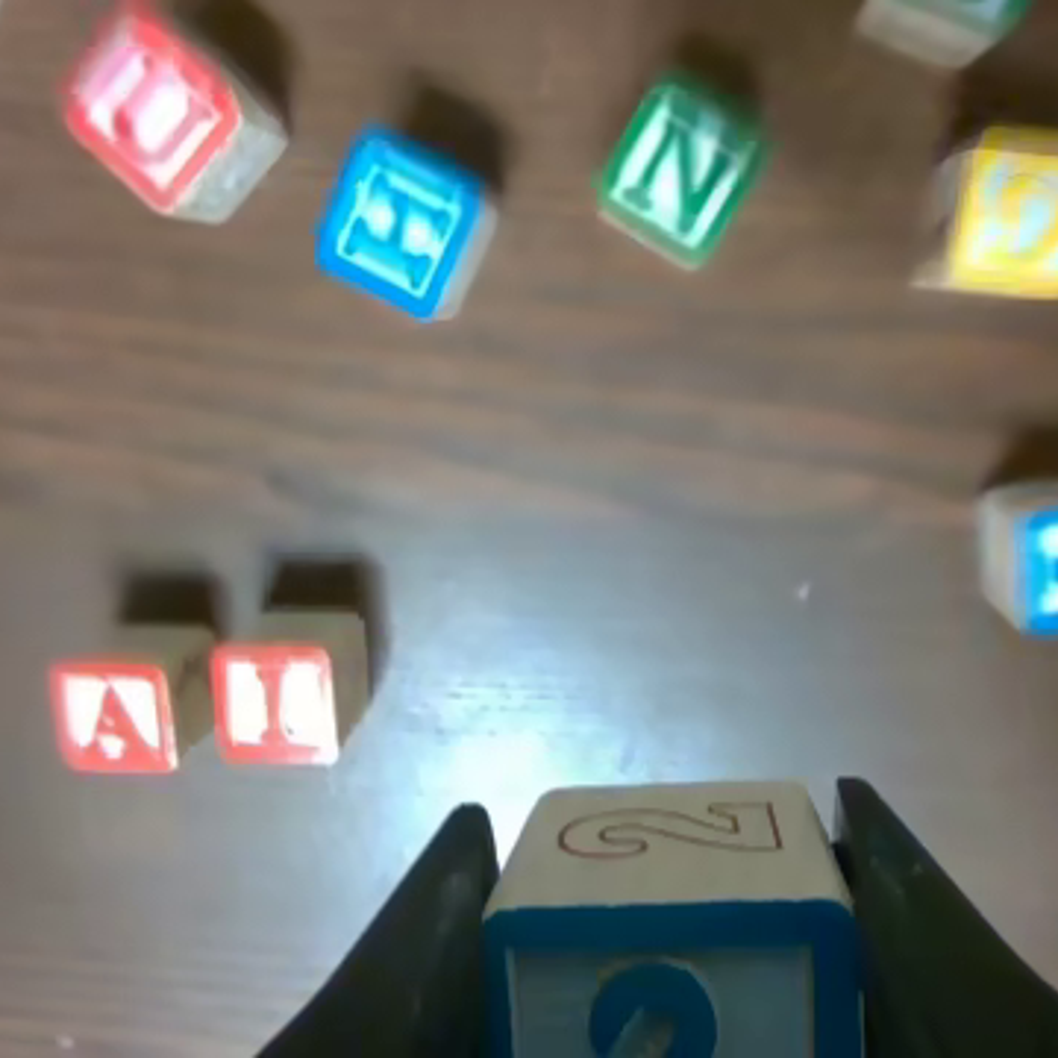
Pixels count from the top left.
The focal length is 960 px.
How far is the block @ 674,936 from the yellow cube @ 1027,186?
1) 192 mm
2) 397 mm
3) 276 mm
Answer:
1)
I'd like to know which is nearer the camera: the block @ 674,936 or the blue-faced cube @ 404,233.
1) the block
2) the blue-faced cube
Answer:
1)
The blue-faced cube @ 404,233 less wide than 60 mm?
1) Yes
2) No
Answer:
1)
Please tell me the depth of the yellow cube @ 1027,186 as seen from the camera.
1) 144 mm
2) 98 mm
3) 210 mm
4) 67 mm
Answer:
3)
